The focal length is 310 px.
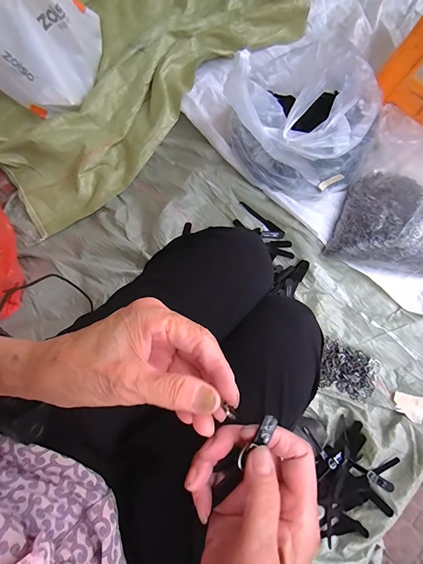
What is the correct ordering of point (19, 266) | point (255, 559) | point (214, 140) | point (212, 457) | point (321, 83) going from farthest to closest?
point (214, 140) → point (19, 266) → point (321, 83) → point (212, 457) → point (255, 559)

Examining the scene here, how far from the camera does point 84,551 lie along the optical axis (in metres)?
0.249

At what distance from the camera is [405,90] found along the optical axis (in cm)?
73.3

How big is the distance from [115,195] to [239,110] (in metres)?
0.376

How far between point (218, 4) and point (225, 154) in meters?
0.527

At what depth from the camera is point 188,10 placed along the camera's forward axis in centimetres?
93.8

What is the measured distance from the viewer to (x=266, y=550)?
179 mm

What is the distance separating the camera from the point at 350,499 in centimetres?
62.6

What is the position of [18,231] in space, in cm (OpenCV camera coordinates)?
(-46.1, -12.1, 74.7)

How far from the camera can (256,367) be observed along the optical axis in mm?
304

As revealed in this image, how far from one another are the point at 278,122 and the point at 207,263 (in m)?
0.505

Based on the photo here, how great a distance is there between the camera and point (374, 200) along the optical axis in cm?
72.8

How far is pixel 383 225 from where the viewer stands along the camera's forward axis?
27.18 inches

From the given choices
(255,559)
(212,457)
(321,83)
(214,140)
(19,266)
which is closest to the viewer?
(255,559)

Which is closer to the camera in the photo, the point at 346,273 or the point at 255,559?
the point at 255,559

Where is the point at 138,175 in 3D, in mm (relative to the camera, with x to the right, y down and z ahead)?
(-187, -272, 800)

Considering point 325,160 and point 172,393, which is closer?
point 172,393

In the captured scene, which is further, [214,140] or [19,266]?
[214,140]

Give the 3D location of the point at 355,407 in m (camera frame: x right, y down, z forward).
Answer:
(0.312, 0.272, 0.678)

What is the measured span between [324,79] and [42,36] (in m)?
0.654

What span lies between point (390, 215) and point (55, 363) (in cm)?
74.0

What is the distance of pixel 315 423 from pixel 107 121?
895mm

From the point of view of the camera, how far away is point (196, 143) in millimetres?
837
